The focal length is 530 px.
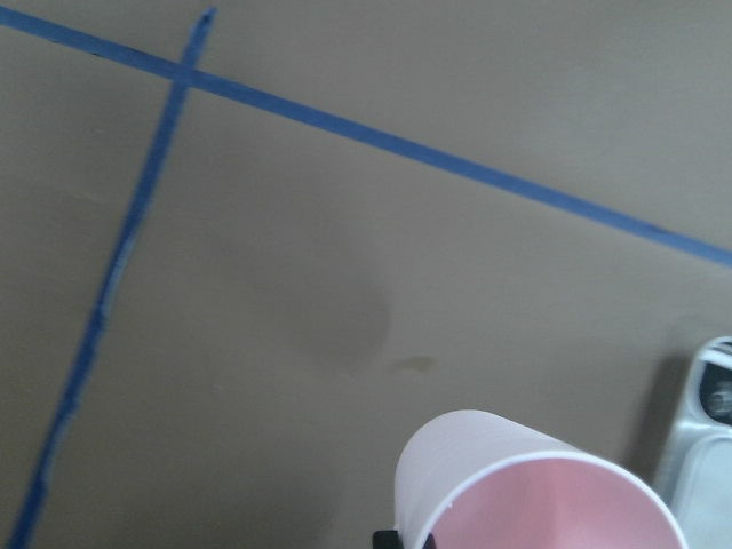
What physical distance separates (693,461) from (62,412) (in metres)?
0.349

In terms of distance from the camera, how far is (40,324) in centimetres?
28.5

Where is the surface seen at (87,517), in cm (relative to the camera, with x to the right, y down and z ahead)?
(-15.1, 13.0, 28.7)

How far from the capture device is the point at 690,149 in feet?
1.099

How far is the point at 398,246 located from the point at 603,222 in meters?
0.129

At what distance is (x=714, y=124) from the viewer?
1.107 feet

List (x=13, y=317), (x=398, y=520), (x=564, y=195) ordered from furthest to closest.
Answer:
(x=564, y=195) > (x=13, y=317) > (x=398, y=520)

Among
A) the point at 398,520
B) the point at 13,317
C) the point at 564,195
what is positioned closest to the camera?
the point at 398,520

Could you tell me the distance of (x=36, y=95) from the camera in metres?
0.286

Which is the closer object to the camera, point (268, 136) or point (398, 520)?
point (398, 520)

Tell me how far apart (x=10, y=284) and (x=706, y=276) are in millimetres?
408

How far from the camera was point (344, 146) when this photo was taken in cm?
30.7

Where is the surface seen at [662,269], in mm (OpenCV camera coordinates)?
(185, -5, 332)

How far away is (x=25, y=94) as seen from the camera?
11.22 inches

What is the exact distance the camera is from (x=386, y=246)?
309 millimetres

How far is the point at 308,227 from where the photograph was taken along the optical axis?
0.996ft

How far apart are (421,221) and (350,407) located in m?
0.116

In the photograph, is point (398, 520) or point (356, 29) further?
point (356, 29)

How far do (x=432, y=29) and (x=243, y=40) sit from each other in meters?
0.110

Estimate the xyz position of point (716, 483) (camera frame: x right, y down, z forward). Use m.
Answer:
(0.198, 0.116, 0.299)

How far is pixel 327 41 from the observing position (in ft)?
1.004

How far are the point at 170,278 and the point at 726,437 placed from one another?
325 millimetres
